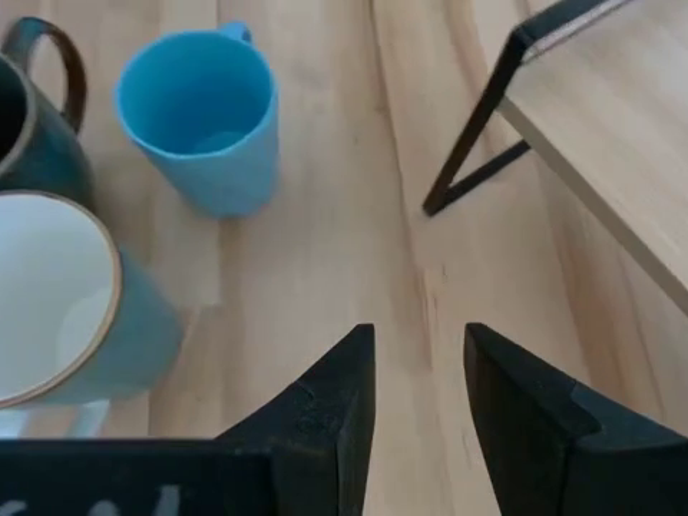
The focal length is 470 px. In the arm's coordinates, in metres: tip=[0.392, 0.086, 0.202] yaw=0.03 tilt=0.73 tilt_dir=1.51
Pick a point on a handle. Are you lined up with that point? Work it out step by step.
Handle: pixel (19, 43)
Where the gripper would land if it went straight down: (371, 404)
Error right in the picture ~ -0.283 m
Error up in the picture ~ 0.269 m
Picture right, in the arm's axes = (cos(yaw), sin(yaw)) = (cos(0.03), sin(0.03)) = (1.000, 0.030)
Picture up, in the arm's axes = (-sin(yaw), cos(yaw)) = (-0.030, 1.000)
Move = error right * picture right + error up * picture up = -0.283 * (1.000, 0.030) + 0.269 * (-0.030, 1.000) = (-0.291, 0.261) m
Target = tip + move = (0.392, 0.086) + (-0.291, 0.261) = (0.101, 0.347) m
Distance to move = sqrt((-0.291)**2 + 0.261**2) = 0.391 m
Lined up (within 0.02 m)? 0.391 >= 0.02, so no
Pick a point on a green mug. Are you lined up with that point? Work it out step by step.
Green mug: pixel (55, 330)
Where the gripper would land if it went straight down: (371, 404)
Error right in the picture ~ -0.138 m
Error up in the picture ~ 0.020 m
Picture right, in the arm's axes = (cos(yaw), sin(yaw)) = (cos(0.03), sin(0.03)) = (1.000, 0.030)
Picture up, in the arm's axes = (-sin(yaw), cos(yaw)) = (-0.030, 1.000)
Move = error right * picture right + error up * picture up = -0.138 * (1.000, 0.030) + 0.020 * (-0.030, 1.000) = (-0.139, 0.016) m
Target = tip + move = (0.392, 0.086) + (-0.139, 0.016) = (0.253, 0.102) m
Distance to move = sqrt((-0.139)**2 + 0.016**2) = 0.140 m
Lined up (within 0.02 m)? 0.140 >= 0.02, so no
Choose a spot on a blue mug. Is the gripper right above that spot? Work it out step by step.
Blue mug: pixel (198, 92)
Where the gripper would land if it went straight down: (371, 404)
Error right in the picture ~ -0.121 m
Error up in the picture ~ 0.194 m
Picture right, in the arm's axes = (cos(yaw), sin(yaw)) = (cos(0.03), sin(0.03)) = (1.000, 0.030)
Picture up, in the arm's axes = (-sin(yaw), cos(yaw)) = (-0.030, 1.000)
Move = error right * picture right + error up * picture up = -0.121 * (1.000, 0.030) + 0.194 * (-0.030, 1.000) = (-0.127, 0.190) m
Target = tip + move = (0.392, 0.086) + (-0.127, 0.190) = (0.265, 0.276) m
Distance to move = sqrt((-0.127)**2 + 0.190**2) = 0.229 m
Lined up (within 0.02 m)? 0.229 >= 0.02, so no
